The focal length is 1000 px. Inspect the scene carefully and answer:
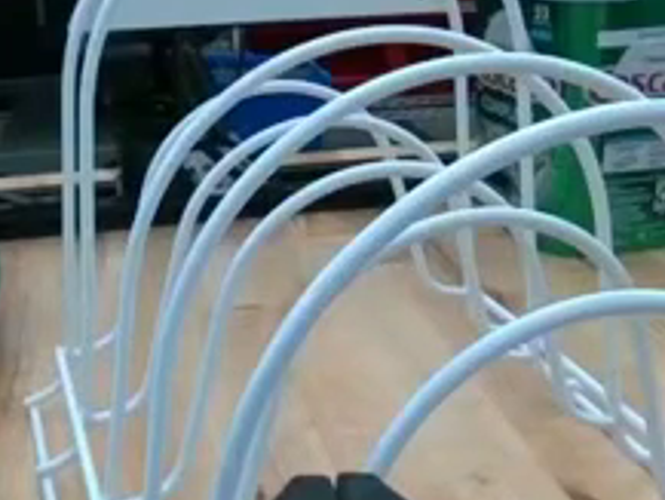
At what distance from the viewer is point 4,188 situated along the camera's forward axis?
2.660 feet

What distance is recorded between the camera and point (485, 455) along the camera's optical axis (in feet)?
1.47

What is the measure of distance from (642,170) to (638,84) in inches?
2.30

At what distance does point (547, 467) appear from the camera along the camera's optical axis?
0.44 m

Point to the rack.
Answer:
[274,369]

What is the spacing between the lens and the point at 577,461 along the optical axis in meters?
0.44

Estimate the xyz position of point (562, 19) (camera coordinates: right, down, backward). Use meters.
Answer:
(0.138, -0.138, -0.634)

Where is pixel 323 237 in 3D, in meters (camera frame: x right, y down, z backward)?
(-0.009, -0.008, -0.729)

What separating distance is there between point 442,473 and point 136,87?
40.2cm

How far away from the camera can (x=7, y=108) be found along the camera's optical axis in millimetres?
3150

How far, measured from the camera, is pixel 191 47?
72.4 cm

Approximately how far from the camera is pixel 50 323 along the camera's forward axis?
0.58 m

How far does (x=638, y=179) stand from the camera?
0.68m
